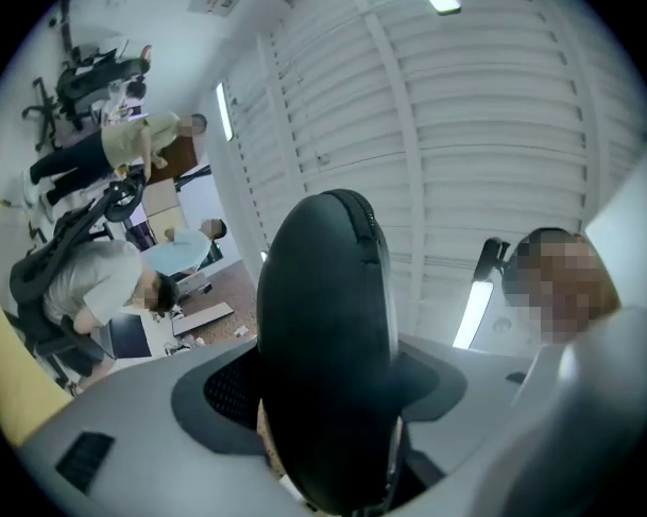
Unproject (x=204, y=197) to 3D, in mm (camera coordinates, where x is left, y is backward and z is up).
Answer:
(4613, -5165, 2344)

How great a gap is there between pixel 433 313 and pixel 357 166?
83.20 inches

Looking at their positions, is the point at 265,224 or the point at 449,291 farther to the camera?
the point at 265,224

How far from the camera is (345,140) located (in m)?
1.58

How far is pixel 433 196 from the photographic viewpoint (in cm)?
134.0

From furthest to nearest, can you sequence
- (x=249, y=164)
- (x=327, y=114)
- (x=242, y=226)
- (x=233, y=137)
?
(x=242, y=226) → (x=249, y=164) → (x=233, y=137) → (x=327, y=114)

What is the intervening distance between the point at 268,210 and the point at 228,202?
118.9 centimetres

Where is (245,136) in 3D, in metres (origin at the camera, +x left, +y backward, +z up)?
(1.513, -2.501, 2.391)

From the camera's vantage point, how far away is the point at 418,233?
154.1 centimetres

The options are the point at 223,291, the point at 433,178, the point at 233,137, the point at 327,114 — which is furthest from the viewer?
the point at 223,291

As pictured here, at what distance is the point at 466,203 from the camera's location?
45.91 inches

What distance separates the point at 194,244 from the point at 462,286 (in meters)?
2.79

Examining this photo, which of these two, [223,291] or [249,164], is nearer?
[249,164]

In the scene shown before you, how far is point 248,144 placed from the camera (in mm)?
2578

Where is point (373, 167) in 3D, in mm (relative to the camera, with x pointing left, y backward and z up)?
(-542, -1561, 989)

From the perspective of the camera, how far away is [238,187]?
305.5 cm

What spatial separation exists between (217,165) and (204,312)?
421.0 cm

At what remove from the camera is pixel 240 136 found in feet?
8.49

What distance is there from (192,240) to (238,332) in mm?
3253

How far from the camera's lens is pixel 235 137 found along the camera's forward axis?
2.69 m

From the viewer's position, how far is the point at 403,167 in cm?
138.1

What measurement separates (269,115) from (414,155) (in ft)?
7.58
